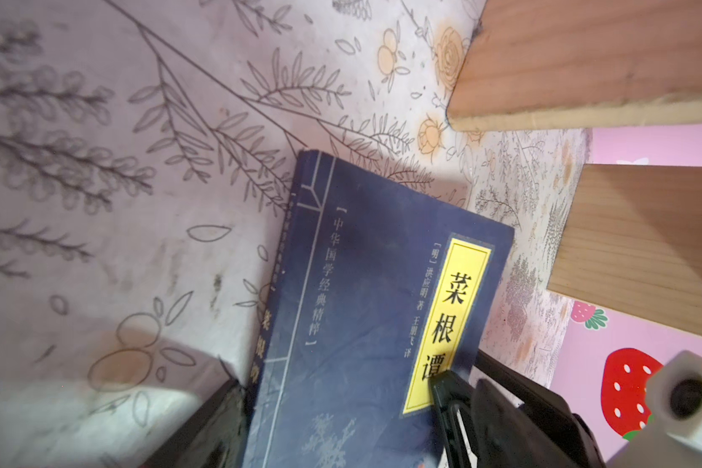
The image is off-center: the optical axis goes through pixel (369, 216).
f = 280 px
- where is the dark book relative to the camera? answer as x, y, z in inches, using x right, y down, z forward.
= (0.5, 0.5, 4.7)
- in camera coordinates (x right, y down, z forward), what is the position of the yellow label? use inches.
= (2.3, 0.5, 5.9)
